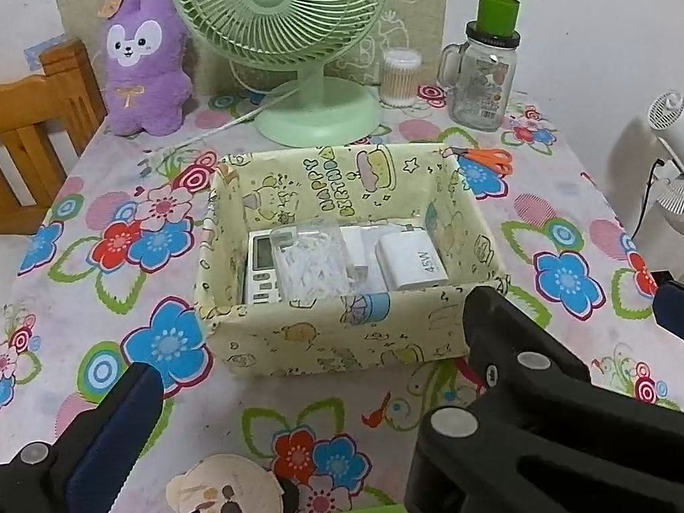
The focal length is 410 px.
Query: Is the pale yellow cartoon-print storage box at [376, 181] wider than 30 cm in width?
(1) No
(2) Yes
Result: 1
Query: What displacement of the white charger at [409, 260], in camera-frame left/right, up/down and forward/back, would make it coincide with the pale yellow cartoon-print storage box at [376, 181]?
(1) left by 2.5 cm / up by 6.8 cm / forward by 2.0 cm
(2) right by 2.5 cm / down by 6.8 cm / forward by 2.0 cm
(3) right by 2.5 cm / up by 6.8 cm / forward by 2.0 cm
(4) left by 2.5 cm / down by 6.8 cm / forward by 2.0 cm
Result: 1
